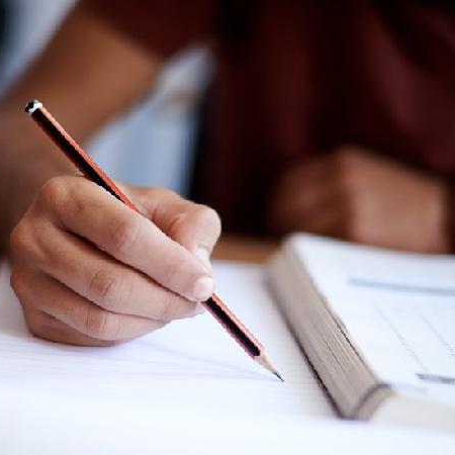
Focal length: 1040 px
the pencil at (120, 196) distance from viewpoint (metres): 0.48
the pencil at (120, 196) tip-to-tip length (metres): 0.17
